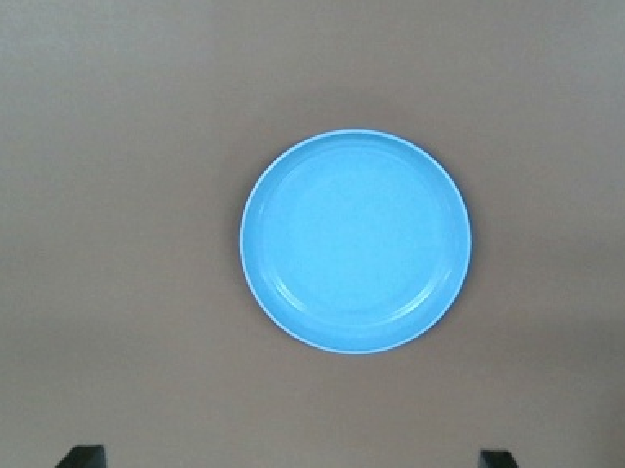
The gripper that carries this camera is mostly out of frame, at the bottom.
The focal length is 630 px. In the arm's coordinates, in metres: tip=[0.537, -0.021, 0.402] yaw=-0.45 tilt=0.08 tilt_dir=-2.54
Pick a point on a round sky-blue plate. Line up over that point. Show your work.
Round sky-blue plate: at (353, 243)
Spot straight below the gripper: (342, 217)
Gap right in the image: about 0.009 m
Gap up in the image: about -0.023 m
Image right, in the arm's axes = (cos(yaw), sin(yaw)) = (cos(-0.45), sin(-0.45)) = (0.900, -0.435)
Image up, in the arm's axes = (-sin(yaw), cos(yaw)) = (0.435, 0.900)
Move = gap right * image right + gap up * image up = 0.009 * (0.900, -0.435) + (-0.023) * (0.435, 0.900) = (-0.002, -0.025) m
Target = tip + move = (0.537, -0.021) + (-0.002, -0.025) = (0.535, -0.046) m
Length of the move = sqrt((-0.002)^2 + (-0.025)^2) = 0.025 m
Lined up already (within 0.02 m)? 0.025 >= 0.02, so no
